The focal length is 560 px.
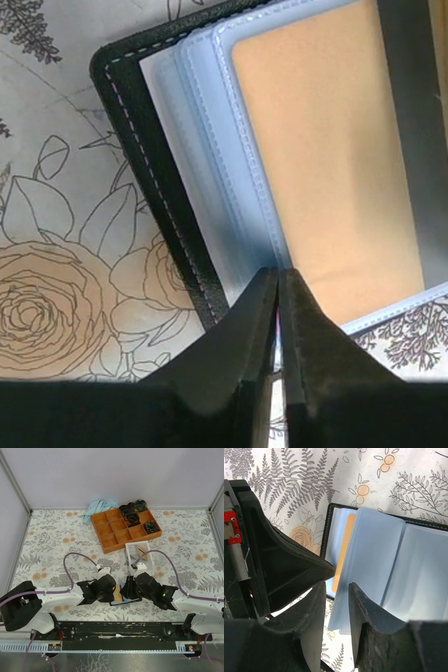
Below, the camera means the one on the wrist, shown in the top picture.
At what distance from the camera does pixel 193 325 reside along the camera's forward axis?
156 millimetres

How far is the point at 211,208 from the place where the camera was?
0.444 ft

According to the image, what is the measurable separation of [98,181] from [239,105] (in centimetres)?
3.8

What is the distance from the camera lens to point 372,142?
0.134 m

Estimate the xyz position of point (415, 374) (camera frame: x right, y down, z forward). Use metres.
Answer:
(0.065, 0.051, 0.185)

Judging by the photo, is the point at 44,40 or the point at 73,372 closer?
the point at 44,40

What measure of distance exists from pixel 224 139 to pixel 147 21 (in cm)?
3.1

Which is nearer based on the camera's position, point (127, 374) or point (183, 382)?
point (183, 382)

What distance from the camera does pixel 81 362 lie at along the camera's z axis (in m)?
0.151

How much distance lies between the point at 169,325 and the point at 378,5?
0.096 m

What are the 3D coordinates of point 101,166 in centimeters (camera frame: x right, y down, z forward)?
(-2.8, -1.3, 13.3)

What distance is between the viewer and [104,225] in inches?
5.47

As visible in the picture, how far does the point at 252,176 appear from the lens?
0.433 ft

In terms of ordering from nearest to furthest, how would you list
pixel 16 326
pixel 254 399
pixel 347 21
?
pixel 254 399 < pixel 347 21 < pixel 16 326

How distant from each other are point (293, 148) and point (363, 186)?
0.073 ft

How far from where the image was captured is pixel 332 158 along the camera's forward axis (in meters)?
0.134

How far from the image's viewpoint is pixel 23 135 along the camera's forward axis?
127mm

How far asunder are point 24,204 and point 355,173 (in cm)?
7.8

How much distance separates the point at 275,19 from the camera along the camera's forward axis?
118mm

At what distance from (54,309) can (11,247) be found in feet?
0.063

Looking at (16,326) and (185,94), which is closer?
(185,94)

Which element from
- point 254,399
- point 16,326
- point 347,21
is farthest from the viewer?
point 16,326

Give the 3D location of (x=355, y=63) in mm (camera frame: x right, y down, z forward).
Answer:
(30, -37, 125)
